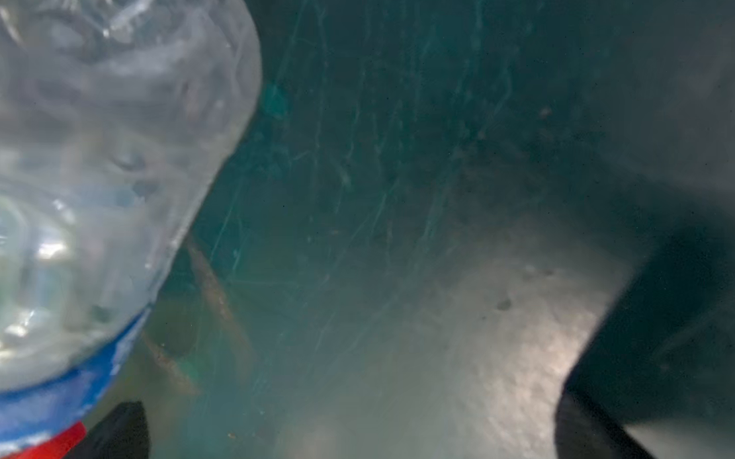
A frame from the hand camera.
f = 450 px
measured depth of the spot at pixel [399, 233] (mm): 101
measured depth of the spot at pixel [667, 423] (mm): 97
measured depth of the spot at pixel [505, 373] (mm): 107
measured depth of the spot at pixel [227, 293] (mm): 135
